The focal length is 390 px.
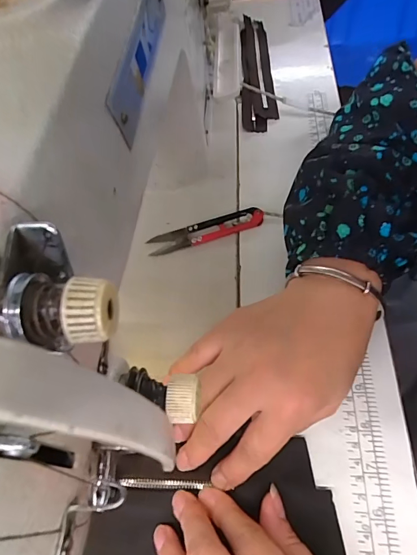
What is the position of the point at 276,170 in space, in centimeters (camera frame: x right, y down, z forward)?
(6.8, -10.8, 39.0)

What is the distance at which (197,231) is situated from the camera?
1.160 feet

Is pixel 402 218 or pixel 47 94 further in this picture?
pixel 402 218

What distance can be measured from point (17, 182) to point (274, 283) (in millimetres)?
267

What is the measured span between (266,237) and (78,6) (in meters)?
0.24

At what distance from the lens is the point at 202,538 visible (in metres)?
0.21

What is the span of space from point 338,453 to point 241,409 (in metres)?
0.09

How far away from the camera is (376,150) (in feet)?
0.89

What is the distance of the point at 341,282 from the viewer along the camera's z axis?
240mm

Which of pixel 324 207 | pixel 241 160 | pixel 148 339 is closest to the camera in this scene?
pixel 324 207

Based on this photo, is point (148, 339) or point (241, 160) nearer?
point (148, 339)

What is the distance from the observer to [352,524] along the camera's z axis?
0.783ft

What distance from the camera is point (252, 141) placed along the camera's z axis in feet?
1.34

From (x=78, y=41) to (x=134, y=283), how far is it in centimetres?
21.9

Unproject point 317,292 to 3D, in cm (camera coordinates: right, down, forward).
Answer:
(6.7, 0.9, 23.9)

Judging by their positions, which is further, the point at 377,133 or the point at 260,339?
the point at 377,133

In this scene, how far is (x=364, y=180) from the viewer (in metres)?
0.26

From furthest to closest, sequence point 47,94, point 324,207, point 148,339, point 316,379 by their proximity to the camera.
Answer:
1. point 148,339
2. point 324,207
3. point 316,379
4. point 47,94

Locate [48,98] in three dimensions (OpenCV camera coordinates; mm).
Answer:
(-50, -56, 121)

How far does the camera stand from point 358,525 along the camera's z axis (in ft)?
0.78

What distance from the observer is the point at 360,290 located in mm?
239

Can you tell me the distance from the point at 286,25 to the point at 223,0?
0.22 metres

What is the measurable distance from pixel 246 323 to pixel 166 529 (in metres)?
0.14
